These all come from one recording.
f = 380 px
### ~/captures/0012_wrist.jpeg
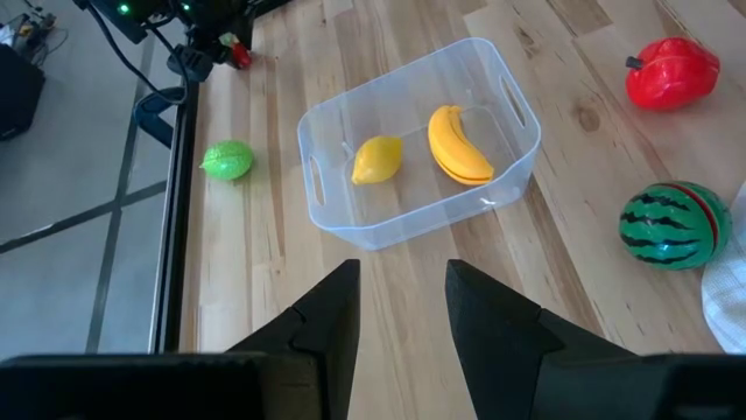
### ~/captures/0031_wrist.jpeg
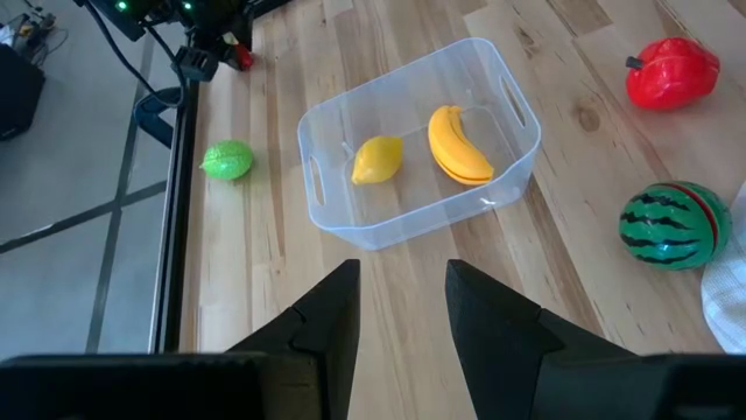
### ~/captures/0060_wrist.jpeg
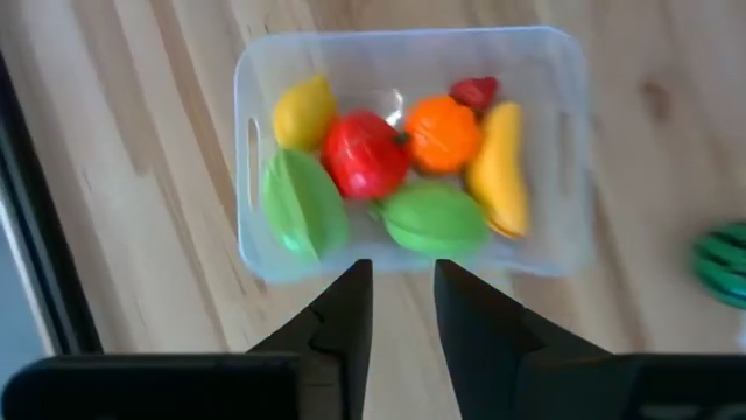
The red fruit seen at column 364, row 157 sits 235 millimeters from the camera.
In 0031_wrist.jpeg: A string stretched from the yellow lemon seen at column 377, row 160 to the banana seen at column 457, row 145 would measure 81 millimeters.
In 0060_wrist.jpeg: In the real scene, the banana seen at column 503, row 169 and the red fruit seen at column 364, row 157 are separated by 92 millimeters, point to point.
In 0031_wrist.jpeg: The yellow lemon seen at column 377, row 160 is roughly 47 millimeters across.
